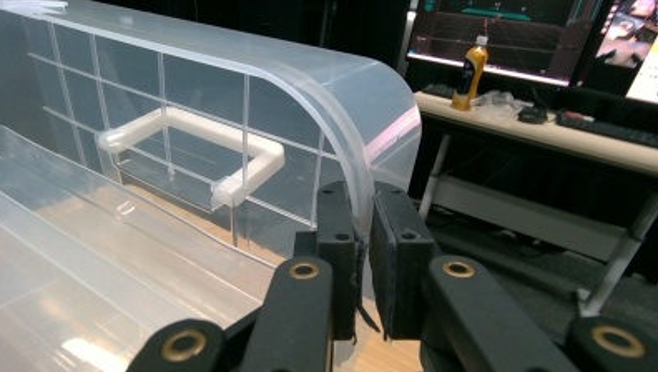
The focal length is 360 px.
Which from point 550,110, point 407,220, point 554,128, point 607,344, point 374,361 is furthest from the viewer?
point 550,110

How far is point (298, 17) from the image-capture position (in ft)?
5.523

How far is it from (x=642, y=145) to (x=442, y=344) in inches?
54.55

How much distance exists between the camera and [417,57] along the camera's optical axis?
4.847 feet

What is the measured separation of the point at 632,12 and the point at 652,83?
24.2cm

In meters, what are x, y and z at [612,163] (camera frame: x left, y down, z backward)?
(-0.721, -0.057, -0.914)

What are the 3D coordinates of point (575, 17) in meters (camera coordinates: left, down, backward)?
(-0.834, -0.571, -1.215)

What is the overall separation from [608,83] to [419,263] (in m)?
1.541

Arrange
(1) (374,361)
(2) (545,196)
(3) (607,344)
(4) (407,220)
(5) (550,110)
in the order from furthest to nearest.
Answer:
(2) (545,196) > (5) (550,110) > (1) (374,361) > (4) (407,220) > (3) (607,344)

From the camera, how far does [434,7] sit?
138.3cm

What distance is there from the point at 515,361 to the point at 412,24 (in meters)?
1.575

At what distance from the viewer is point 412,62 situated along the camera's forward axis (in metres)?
1.516

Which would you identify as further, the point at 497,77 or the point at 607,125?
the point at 497,77

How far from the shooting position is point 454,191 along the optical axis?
1.597 metres

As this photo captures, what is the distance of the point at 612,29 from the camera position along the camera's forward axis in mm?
1178

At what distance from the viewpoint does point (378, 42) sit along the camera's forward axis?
5.699 feet

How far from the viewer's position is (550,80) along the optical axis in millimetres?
1311

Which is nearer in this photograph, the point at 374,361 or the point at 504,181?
the point at 374,361

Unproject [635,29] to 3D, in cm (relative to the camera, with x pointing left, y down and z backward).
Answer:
(-98.3, -50.4, -115.5)

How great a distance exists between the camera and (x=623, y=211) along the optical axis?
1605mm

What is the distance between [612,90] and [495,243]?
90.7 centimetres

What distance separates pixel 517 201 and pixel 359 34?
105.7cm

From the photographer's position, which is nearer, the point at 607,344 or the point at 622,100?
the point at 607,344
